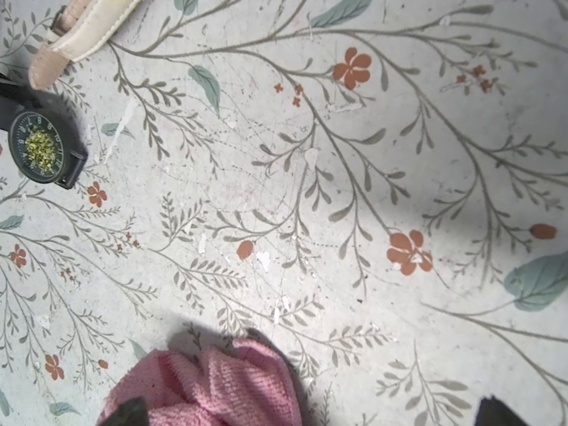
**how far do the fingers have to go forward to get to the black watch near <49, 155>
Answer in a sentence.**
The approach depth from the fingertips to the black watch near <49, 155> is about 138 millimeters.

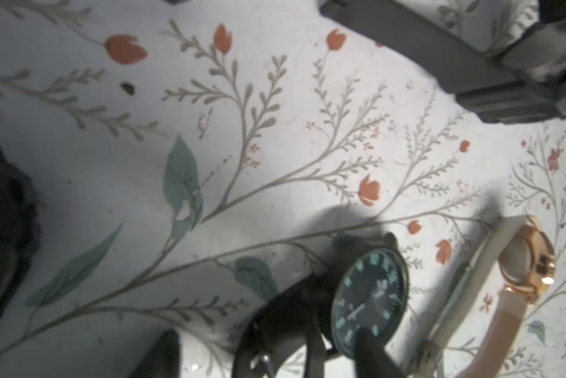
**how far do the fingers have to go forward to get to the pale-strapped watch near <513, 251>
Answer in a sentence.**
The approach depth from the fingertips to the pale-strapped watch near <513, 251> is about 56 millimeters.

